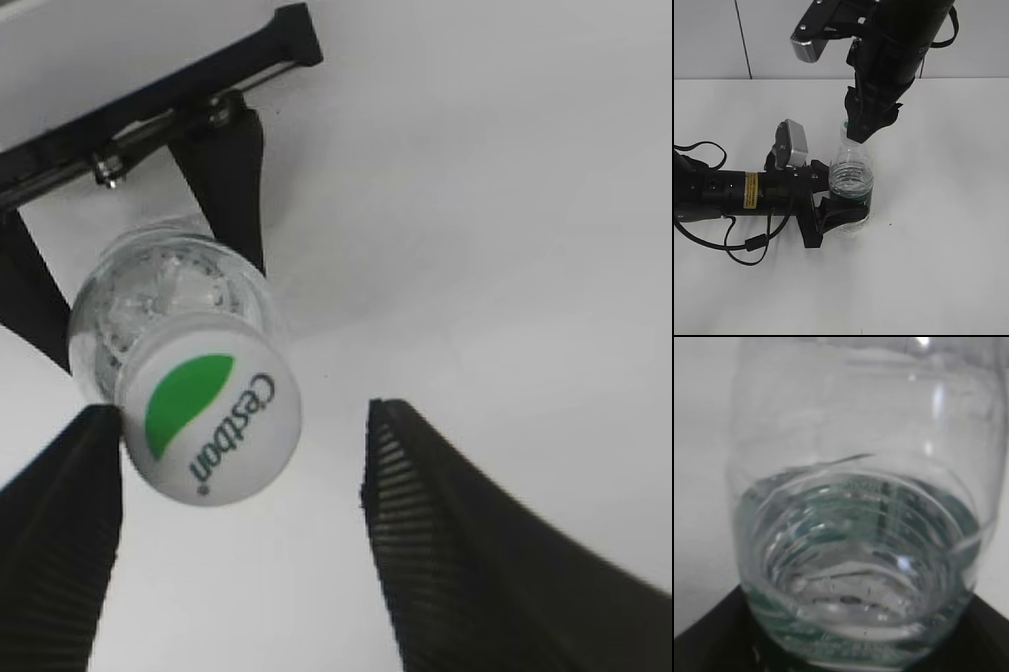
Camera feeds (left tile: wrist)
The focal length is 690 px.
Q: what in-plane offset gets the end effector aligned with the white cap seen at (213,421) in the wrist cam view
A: 0.6 centimeters left / 1.0 centimeters up
